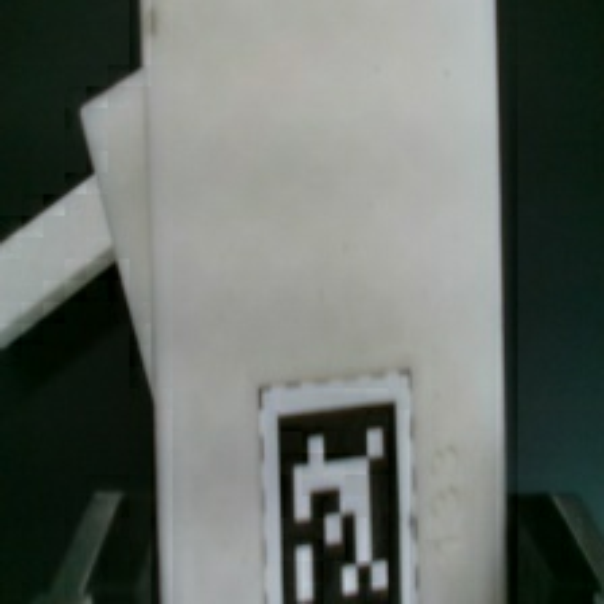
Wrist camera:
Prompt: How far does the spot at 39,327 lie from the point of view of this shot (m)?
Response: 0.221

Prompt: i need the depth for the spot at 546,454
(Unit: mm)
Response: 250

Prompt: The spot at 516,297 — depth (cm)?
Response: 24.7

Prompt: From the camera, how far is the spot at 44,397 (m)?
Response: 0.222

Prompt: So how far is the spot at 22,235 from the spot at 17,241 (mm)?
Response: 3

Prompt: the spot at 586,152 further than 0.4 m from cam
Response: nope

